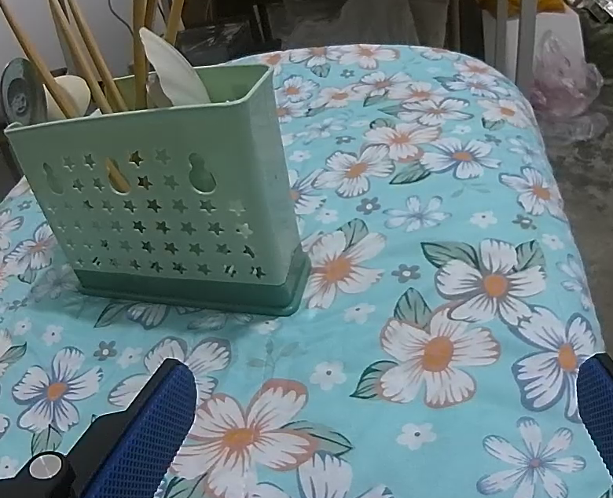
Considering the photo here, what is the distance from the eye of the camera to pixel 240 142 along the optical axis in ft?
0.740

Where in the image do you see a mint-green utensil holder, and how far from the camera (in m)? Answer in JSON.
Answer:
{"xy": [164, 196], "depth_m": 0.261}

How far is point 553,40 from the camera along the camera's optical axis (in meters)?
1.271

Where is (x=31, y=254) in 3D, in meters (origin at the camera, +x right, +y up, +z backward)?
(-0.253, -0.006, -0.390)

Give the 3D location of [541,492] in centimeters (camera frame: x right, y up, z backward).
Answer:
(9.9, -11.1, -17.7)

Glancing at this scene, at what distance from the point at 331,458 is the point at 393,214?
0.182 meters

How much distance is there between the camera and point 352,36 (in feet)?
4.172

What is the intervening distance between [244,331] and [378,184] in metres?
0.158

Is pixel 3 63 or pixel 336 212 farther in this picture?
pixel 3 63

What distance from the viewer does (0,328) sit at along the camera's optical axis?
0.317 metres

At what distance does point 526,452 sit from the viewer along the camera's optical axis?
19.3 cm

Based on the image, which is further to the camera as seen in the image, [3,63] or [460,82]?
[3,63]

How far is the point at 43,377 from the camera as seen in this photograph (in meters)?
0.276

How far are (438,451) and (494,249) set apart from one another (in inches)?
5.61

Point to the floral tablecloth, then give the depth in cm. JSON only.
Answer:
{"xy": [416, 346], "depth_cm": 25.2}

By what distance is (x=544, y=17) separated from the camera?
1.357 metres

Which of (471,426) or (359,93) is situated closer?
(471,426)

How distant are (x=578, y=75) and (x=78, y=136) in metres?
1.503

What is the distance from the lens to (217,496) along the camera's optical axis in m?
0.205
